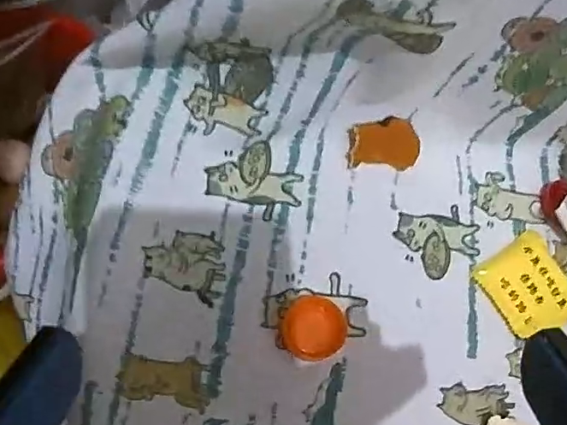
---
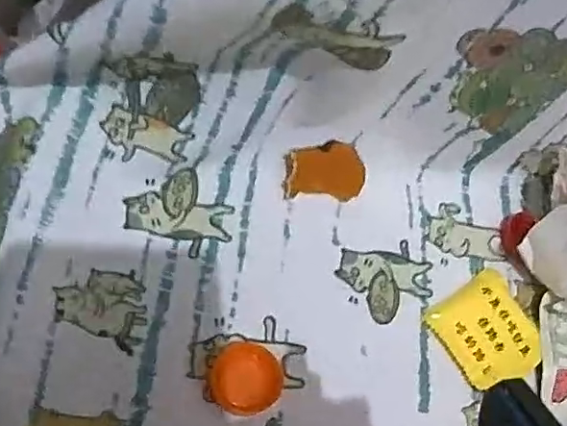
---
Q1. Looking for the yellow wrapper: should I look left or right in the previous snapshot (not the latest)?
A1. right

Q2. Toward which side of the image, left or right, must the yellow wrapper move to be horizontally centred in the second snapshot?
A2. left

